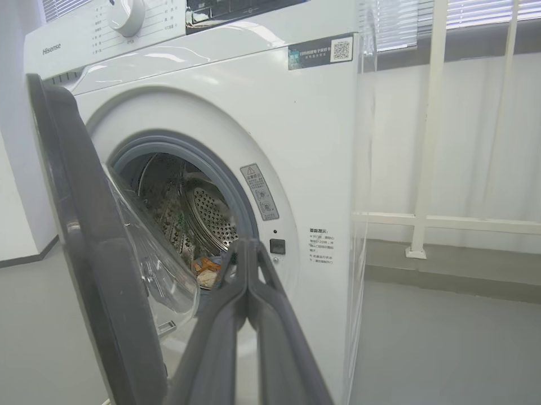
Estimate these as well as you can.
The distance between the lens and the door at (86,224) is 16.4 cm.
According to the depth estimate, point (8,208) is 137.7 cm from the camera.
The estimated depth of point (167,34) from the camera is 35.2 cm.
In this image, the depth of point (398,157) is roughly 116.9 cm.
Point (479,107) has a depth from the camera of 104.5 cm.
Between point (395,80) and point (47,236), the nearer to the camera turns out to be point (395,80).
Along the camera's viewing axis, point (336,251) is 33.8 cm out.
